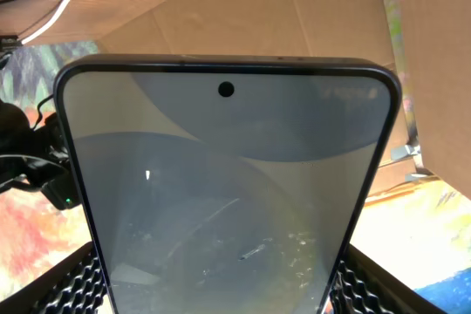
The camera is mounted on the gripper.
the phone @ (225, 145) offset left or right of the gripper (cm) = 0.5 right
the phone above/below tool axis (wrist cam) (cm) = 4.5 up
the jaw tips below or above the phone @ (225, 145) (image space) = below
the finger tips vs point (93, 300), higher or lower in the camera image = higher
